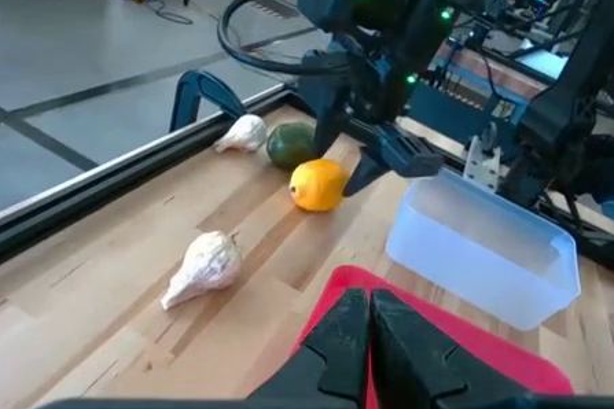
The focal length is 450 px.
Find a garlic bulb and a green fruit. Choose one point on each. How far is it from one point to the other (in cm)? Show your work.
Garlic bulb: at (210, 266), depth: about 32.9 cm
Green fruit: at (290, 140), depth: about 50.5 cm
Difference in the image plane: about 13.7 cm
Depth difference = 50.5 - 32.9 = 17.6 cm
Distance = sqrt(difference in the image plane^2 + depth difference^2) = sqrt(13.7^2 + 17.6^2) = 22.3 cm
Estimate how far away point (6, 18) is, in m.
2.477
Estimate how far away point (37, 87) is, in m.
2.070
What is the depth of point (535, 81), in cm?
145.1
